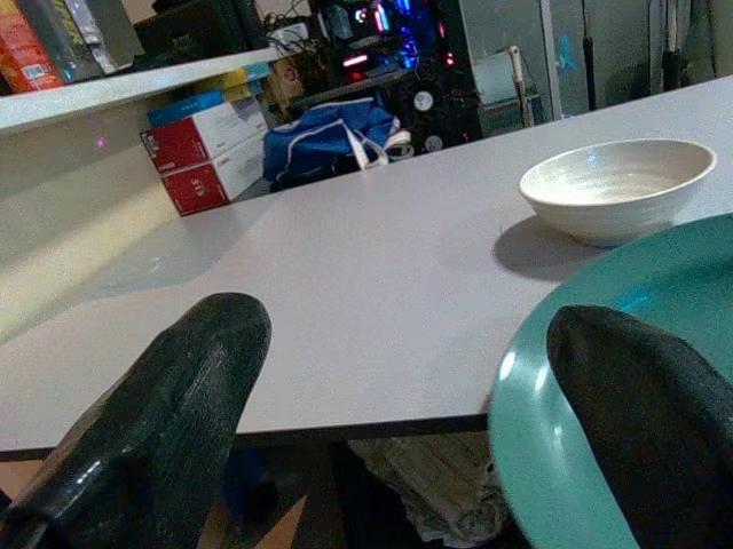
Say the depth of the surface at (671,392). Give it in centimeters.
6.5
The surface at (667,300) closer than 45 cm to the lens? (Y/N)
Y
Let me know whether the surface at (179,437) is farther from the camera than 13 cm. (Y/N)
N
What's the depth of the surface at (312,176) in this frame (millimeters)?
1000
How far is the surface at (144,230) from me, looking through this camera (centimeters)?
91.9
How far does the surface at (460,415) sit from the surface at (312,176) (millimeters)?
800
